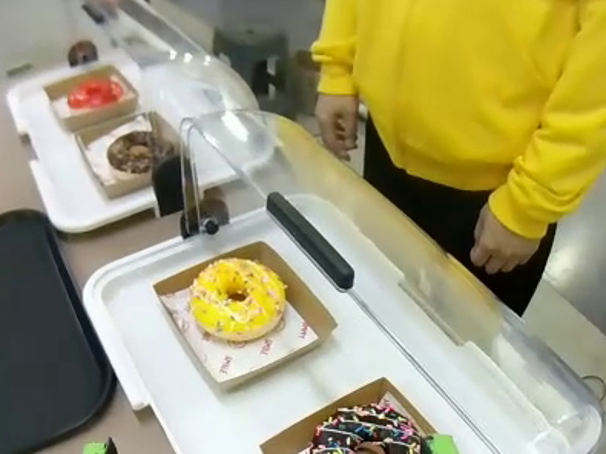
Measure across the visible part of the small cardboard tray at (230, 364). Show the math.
Real size ≈ 13.2 cm
Edges: (185, 341), (303, 282)
Size in pixels = √((303 − 185)² + (341 − 282)²) = 132 px
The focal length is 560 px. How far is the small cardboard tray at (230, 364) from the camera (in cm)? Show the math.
Depth = focal length × real size ÷ size in pixels = 560 × 13.2 ÷ 132 = 56.0 cm
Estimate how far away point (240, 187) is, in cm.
69.9
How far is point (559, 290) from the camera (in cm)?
172.2
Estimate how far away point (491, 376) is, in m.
0.35
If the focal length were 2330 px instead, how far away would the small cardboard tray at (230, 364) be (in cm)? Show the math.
Depth = focal length × real size ÷ size in pixels = 2330 × 13.2 ÷ 132 = 233.0 cm
